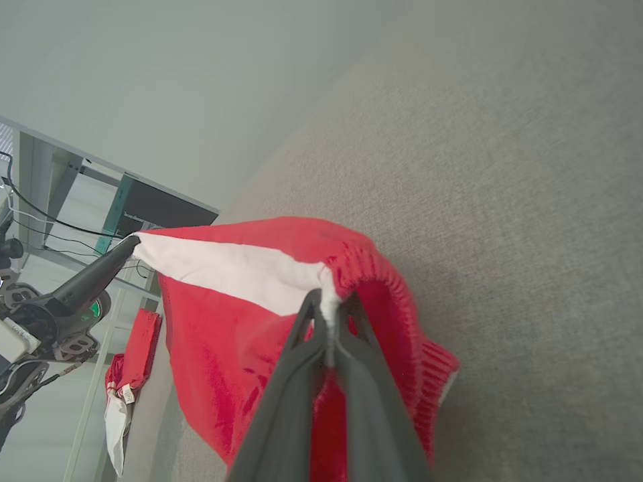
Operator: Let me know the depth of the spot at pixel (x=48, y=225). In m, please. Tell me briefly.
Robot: In camera coordinates, the spot at pixel (x=48, y=225) has a depth of 1.122 m.
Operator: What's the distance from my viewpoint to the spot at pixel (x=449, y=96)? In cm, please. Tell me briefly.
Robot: From where the picture was taken, the spot at pixel (x=449, y=96) is about 20.9 cm away.
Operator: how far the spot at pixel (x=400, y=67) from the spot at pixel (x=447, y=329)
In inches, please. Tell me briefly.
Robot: Going straight from the spot at pixel (x=400, y=67) to the spot at pixel (x=447, y=329) covers 8.7 in.
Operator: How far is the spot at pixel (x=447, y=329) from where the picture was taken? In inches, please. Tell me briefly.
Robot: From the viewpoint of this photo, the spot at pixel (x=447, y=329) is 6.0 in away.
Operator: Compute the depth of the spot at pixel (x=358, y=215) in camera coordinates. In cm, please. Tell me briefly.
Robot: The spot at pixel (x=358, y=215) has a depth from the camera of 23.3 cm.
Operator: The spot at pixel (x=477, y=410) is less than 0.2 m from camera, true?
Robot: yes
